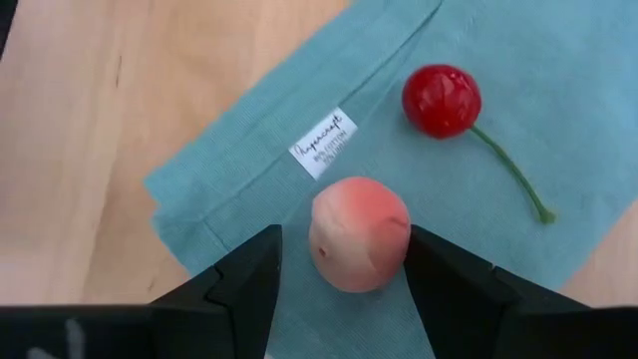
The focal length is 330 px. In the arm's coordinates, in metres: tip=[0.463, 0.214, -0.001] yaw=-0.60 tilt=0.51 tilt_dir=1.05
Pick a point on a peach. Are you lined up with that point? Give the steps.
Peach: pixel (358, 245)
Spot straight below the gripper: (347, 236)
Offset right in the image ≈ 0.002 m
Offset up in the image ≈ -0.002 m
Image right, in the arm's axes = (cos(yaw), sin(yaw)) = (cos(-0.60), sin(-0.60)) = (0.825, -0.565)
Image up, in the arm's axes = (-sin(yaw), cos(yaw)) = (0.565, 0.825)
Move = offset right × image right + offset up × image up = 0.002 × (0.825, -0.565) + (-0.002) × (0.565, 0.825) = (0.001, -0.003) m
Target = tip + move = (0.463, 0.214) + (0.001, -0.003) = (0.464, 0.211) m
Distance to move = √(0.001² + (-0.003)²) = 0.003 m
Lined up (within 0.02 m)? 0.003 < 0.02, so yes
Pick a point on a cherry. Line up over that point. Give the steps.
Cherry: pixel (442, 102)
Spot straight below the gripper: (347, 236)
Offset right in the image ≈ 0.030 m
Offset up in the image ≈ 0.041 m
Image right, in the arm's axes = (cos(yaw), sin(yaw)) = (cos(-0.60), sin(-0.60)) = (0.825, -0.565)
Image up, in the arm's axes = (-sin(yaw), cos(yaw)) = (0.565, 0.825)
Move = offset right × image right + offset up × image up = 0.030 × (0.825, -0.565) + 0.041 × (0.565, 0.825) = (0.048, 0.017) m
Target = tip + move = (0.463, 0.214) + (0.048, 0.017) = (0.511, 0.231) m
Distance to move = √(0.048² + 0.017²) = 0.051 m
Lined up before moving (within 0.02 m)? 0.051 ≥ 0.02, so no
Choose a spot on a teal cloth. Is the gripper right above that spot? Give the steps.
Teal cloth: pixel (558, 100)
Spot straight below the gripper: (347, 236)
Offset right in the image ≈ 0.075 m
Offset up in the image ≈ 0.046 m
Image right, in the arm's axes = (cos(yaw), sin(yaw)) = (cos(-0.60), sin(-0.60)) = (0.825, -0.565)
Image up, in the arm's axes = (-sin(yaw), cos(yaw)) = (0.565, 0.825)
Move = offset right × image right + offset up × image up = 0.075 × (0.825, -0.565) + 0.046 × (0.565, 0.825) = (0.088, -0.004) m
Target = tip + move = (0.463, 0.214) + (0.088, -0.004) = (0.551, 0.210) m
Distance to move = √(0.088² + (-0.004)²) = 0.088 m
Lined up (within 0.02 m)? 0.088 ≥ 0.02, so no
